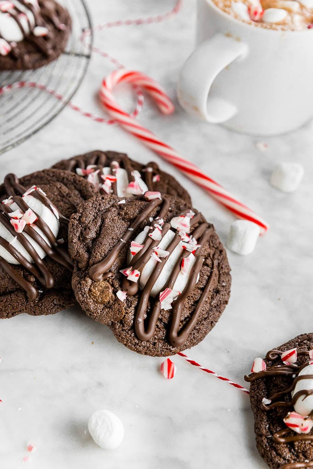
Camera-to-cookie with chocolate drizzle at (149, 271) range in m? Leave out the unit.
0.341

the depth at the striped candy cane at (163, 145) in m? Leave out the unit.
0.428

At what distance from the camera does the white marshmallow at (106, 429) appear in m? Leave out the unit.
0.330

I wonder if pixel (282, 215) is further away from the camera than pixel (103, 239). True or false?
True.

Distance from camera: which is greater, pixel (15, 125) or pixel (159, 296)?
pixel (15, 125)

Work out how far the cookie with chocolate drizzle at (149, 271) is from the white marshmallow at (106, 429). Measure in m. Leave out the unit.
0.070

